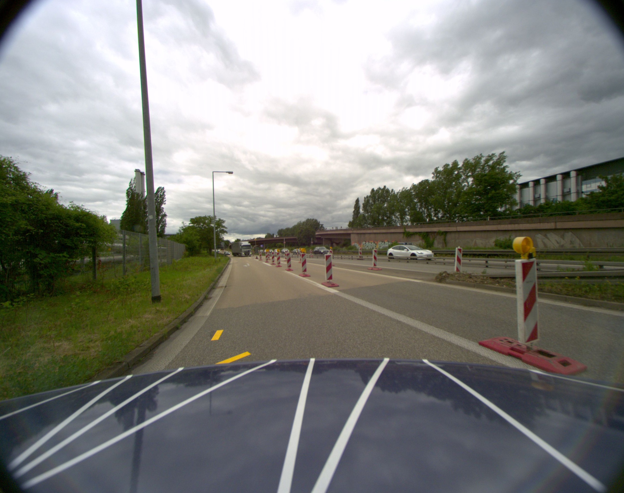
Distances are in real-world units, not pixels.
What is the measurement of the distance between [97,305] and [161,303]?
6.25ft

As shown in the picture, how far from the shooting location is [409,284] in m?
9.74

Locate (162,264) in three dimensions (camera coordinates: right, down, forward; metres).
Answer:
(-12.52, 1.32, 18.17)

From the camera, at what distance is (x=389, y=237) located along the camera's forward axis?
148 feet

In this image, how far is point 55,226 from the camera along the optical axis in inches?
262

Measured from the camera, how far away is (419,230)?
37.3 m

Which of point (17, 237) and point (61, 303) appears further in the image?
point (61, 303)

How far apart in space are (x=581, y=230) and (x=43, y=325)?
3365 cm

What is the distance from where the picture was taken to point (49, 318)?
5054mm

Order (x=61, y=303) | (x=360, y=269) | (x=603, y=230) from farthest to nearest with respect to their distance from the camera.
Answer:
(x=603, y=230) > (x=360, y=269) > (x=61, y=303)

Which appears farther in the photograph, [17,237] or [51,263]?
[51,263]

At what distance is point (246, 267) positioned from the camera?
21106mm

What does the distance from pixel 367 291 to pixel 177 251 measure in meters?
35.9

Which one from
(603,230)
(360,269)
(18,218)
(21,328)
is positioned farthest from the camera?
(603,230)

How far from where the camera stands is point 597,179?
87.0 ft

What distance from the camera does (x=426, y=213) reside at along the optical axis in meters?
60.1

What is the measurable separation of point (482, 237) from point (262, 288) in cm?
3048

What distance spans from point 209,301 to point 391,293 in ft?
21.6

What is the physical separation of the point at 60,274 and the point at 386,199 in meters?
80.4

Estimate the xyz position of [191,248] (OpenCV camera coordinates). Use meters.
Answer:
(-25.20, -0.06, 45.32)

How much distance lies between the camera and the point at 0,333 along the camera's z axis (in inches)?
150

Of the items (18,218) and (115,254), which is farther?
(115,254)

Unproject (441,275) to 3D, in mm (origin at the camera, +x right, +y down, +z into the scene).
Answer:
(7196, 1475, 12303)
